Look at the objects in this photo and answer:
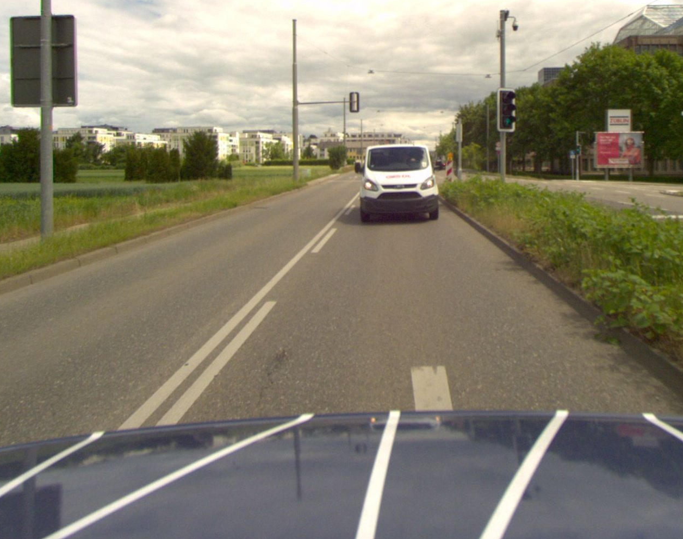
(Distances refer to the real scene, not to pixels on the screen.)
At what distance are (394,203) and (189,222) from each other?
509 cm

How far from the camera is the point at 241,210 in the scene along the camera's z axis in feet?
52.2

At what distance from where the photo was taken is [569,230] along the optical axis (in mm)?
6549

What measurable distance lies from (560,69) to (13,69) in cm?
5711

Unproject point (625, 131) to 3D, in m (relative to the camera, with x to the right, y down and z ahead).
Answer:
(25.95, -12.20, 41.10)

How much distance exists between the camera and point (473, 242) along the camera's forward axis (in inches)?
374

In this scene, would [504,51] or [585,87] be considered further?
[585,87]

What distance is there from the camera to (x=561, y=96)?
48.4 metres

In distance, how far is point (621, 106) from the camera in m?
43.1

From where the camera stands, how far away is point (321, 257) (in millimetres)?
8812

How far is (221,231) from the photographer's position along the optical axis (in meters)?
12.5

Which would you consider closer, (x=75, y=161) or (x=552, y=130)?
(x=75, y=161)

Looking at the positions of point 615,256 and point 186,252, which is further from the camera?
point 186,252

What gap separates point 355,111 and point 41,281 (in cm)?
2704

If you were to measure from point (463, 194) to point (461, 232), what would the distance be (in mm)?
4248

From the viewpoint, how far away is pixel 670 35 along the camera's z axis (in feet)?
189

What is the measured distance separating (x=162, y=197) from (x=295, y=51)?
1227 centimetres

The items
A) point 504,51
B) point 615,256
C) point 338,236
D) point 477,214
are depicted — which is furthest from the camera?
point 504,51

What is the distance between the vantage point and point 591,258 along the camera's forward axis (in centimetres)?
539

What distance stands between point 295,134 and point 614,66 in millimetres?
33830

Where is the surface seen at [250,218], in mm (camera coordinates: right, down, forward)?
(-2600, -1524, 14859)

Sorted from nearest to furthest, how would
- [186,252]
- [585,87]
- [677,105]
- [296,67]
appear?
1. [186,252]
2. [296,67]
3. [677,105]
4. [585,87]

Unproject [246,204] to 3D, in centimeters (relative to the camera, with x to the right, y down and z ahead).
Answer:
(-315, -224, 1715)
